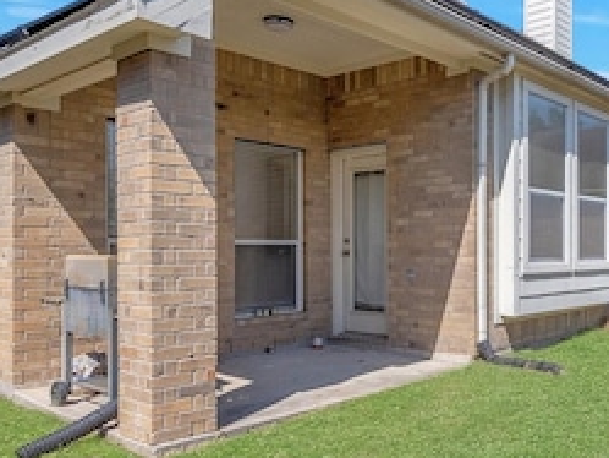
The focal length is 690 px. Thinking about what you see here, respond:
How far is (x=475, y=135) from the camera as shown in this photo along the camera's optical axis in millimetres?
6877

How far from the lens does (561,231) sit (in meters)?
7.60

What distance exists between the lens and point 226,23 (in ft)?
21.3

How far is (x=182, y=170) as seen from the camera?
4.72 metres

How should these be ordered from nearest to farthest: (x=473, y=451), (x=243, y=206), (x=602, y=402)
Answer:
(x=473, y=451) → (x=602, y=402) → (x=243, y=206)

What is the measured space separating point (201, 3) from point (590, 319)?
6.43m

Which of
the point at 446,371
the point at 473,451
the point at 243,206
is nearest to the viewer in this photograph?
the point at 473,451

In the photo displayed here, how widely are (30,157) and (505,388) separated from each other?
4516mm

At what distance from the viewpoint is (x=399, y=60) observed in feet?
24.7

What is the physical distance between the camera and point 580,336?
817 centimetres

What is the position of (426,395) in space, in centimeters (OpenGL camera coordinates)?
(104, -138, -564)

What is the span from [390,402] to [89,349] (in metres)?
3.10

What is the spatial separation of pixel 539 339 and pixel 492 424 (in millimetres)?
3148

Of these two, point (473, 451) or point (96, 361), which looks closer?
point (473, 451)

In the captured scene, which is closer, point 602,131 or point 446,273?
point 446,273

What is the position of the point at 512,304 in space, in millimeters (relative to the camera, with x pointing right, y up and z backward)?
(2173, -793, -6895)

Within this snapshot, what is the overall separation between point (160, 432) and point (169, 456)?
162mm

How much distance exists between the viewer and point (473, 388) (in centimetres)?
581

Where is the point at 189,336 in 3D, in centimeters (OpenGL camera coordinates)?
(-68, -69, -474)

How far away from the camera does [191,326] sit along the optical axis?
4.75 m

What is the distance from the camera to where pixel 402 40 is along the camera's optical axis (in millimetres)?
6281

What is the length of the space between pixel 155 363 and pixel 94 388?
1.91m

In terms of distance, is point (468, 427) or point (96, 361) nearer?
point (468, 427)
